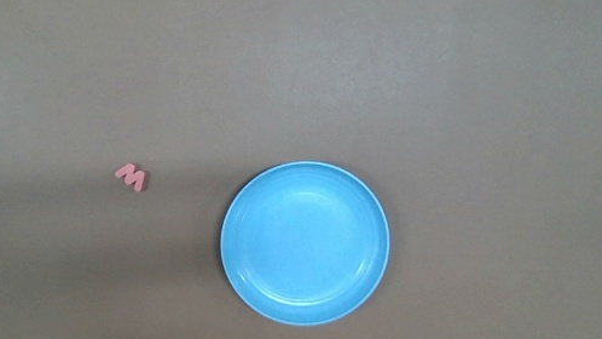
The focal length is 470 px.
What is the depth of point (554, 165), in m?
0.56
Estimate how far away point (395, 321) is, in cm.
58.7
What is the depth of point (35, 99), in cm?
54.5
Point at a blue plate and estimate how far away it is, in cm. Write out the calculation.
Location: (306, 239)
Edges: (221, 243), (389, 243)
Span in the image = 389 - 221 = 168 px
Real span ≈ 19.7 cm
Distance = focal length · real span / span in the image = 470 · 19.7 / 168 = 55.1 cm
